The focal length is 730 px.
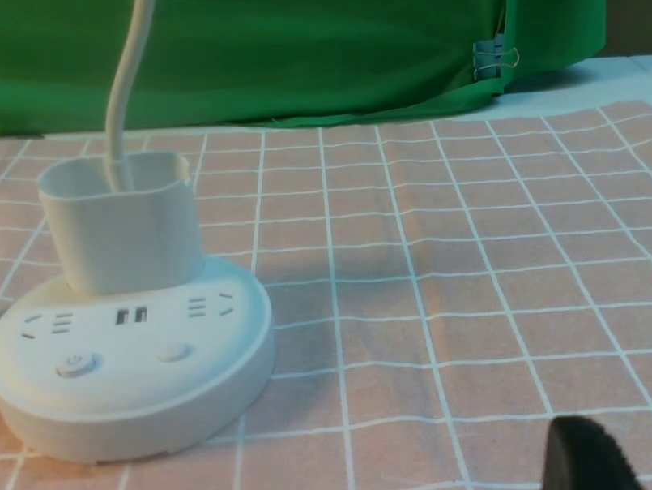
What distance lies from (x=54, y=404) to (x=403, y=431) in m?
0.15

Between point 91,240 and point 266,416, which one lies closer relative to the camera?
point 266,416

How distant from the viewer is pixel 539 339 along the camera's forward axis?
0.38 meters

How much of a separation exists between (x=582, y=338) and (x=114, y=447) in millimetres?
234

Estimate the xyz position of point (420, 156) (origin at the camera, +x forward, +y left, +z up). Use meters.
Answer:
(0.564, -0.073, 0.068)

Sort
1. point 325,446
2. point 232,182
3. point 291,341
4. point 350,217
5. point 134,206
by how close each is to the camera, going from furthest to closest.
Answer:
point 232,182 → point 350,217 → point 291,341 → point 134,206 → point 325,446

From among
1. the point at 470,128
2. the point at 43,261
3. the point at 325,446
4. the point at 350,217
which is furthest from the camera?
the point at 470,128

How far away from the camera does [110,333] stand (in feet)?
1.15

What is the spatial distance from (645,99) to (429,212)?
28.0 cm

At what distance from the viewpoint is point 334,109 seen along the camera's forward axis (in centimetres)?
62.5

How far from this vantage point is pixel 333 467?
311 mm

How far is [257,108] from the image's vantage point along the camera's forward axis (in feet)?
2.04

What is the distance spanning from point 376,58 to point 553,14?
0.511 feet

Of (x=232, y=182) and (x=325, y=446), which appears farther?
(x=232, y=182)

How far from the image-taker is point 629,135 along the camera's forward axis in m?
0.57

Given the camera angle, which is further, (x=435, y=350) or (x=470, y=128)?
(x=470, y=128)

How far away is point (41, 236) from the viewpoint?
481 millimetres

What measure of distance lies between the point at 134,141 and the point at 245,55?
113mm

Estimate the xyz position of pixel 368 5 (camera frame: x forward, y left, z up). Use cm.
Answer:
(60.2, -3.5, 19.3)

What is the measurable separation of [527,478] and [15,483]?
0.703 feet

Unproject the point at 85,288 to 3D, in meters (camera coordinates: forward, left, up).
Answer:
(0.375, 0.119, -0.022)

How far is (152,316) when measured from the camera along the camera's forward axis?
359 millimetres

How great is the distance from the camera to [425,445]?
318mm
